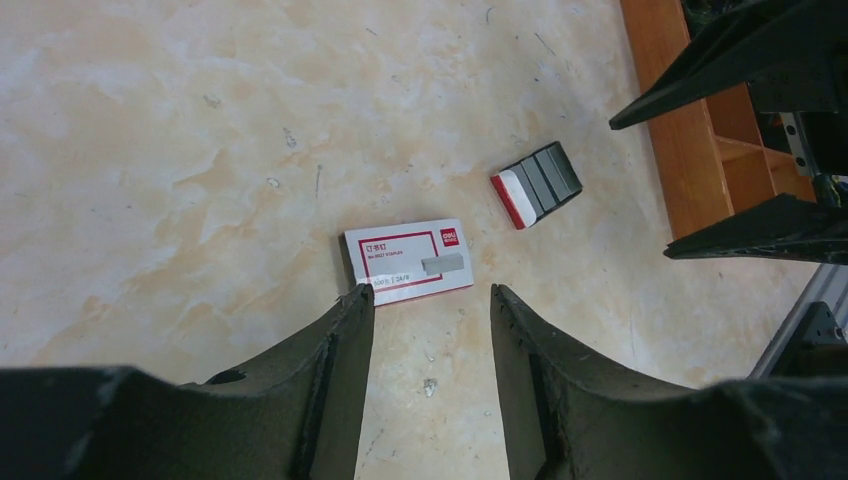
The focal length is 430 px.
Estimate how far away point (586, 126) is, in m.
0.341
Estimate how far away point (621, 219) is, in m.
0.336
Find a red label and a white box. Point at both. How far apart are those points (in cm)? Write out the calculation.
Red label: pixel (449, 232), depth ~ 23.7 cm
White box: pixel (410, 259), depth ~ 22.1 cm
Gap across the image ~ 2.5 cm
Depth gap = 23.7 - 22.1 = 1.6 cm
Distance = sqrt(gap across the image**2 + depth gap**2) = sqrt(2.5**2 + 1.6**2) = 3.0 cm
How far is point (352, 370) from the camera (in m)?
0.102
